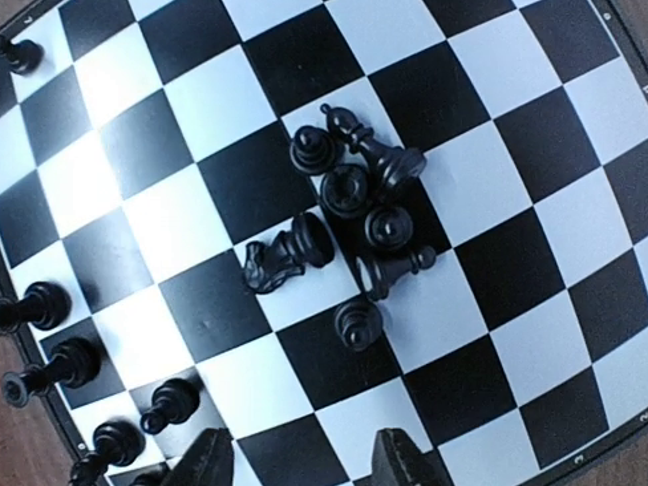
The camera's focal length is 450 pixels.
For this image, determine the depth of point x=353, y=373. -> 14.7 cm.
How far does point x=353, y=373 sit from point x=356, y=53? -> 10.7 cm.
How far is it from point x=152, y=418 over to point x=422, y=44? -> 15.2 cm.
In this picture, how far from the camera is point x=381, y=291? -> 13.3 cm.
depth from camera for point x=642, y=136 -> 13.5 cm.
